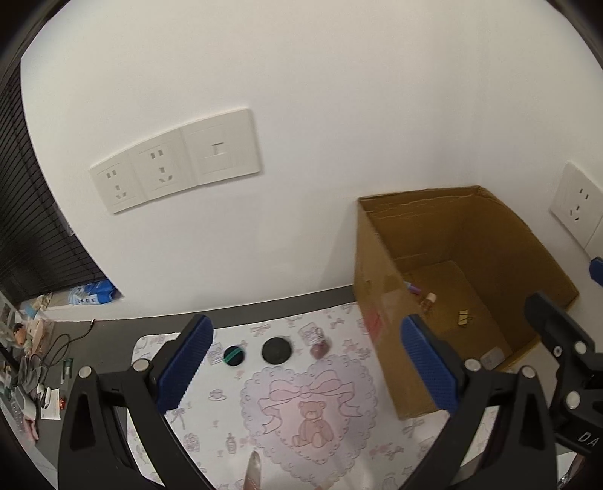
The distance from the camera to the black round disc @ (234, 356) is 37.2 cm.
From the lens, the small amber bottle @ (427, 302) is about 39.4 cm away.
